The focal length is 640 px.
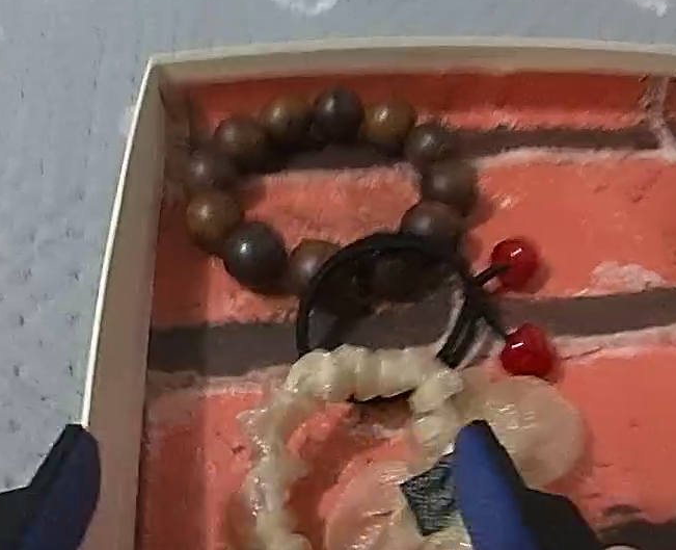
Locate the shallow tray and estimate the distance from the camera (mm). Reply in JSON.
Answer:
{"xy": [108, 339], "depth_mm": 150}

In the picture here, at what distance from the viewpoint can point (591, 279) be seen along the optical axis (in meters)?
0.200

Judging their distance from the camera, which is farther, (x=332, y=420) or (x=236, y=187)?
(x=236, y=187)

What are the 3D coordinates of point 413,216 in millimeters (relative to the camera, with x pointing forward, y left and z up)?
(193, -23, 18)

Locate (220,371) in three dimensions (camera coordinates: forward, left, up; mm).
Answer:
(178, 33, -27)

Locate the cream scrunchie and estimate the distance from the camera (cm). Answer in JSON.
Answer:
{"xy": [357, 505], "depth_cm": 15.2}

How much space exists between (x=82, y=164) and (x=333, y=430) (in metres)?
0.146

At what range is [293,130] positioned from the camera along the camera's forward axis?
8.87 inches

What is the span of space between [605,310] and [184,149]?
0.153 meters

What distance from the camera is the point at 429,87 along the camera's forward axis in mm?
237

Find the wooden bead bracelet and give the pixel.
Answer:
[326, 188]

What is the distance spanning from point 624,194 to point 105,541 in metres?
0.207

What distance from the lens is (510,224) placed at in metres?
0.214

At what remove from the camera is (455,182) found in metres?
0.204

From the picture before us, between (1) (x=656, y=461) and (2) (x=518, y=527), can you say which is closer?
(2) (x=518, y=527)

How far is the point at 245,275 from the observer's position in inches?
7.31

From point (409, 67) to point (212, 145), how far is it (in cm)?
7.9

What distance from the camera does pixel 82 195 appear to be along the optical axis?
224 millimetres

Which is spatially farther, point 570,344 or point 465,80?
point 465,80

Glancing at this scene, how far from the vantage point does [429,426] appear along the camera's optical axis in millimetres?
143
